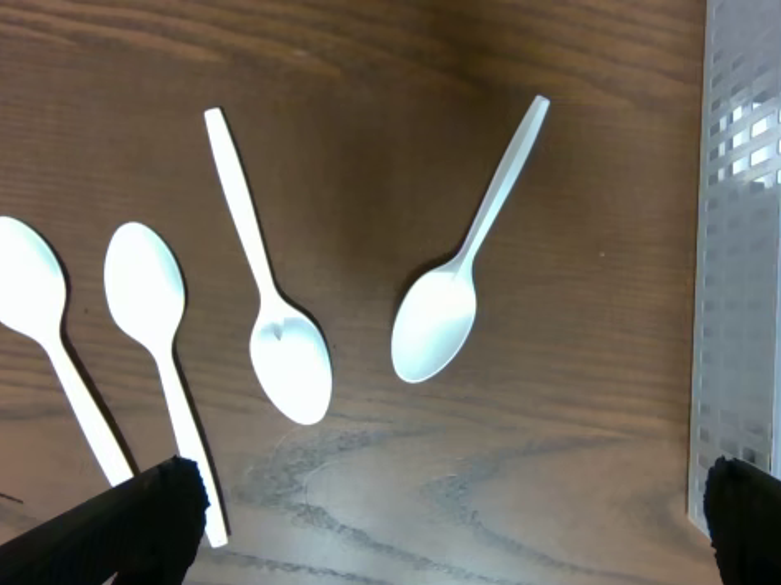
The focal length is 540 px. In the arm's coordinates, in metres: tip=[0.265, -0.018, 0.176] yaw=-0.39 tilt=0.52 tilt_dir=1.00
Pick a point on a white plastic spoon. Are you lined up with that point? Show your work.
White plastic spoon: pixel (289, 352)
Where the gripper would land: (410, 383)
Gap right in the picture ≈ -0.063 m
Gap up in the picture ≈ 0.015 m
Picture right, in the arm's axes = (cos(yaw), sin(yaw)) = (cos(-0.39), sin(-0.39)) = (0.925, -0.380)
Picture up, in the arm's axes = (-sin(yaw), cos(yaw)) = (0.380, 0.925)
Move = gap right · picture right + gap up · picture up = -0.063 · (0.925, -0.380) + 0.015 · (0.380, 0.925) = (-0.053, 0.038) m
Goal = tip + move = (0.265, -0.018) + (-0.053, 0.038) = (0.212, 0.020) m
Length of the move = √((-0.053)² + 0.038²) = 0.065 m
Lined up (within 0.02 m)? 0.065 ≥ 0.02, so no
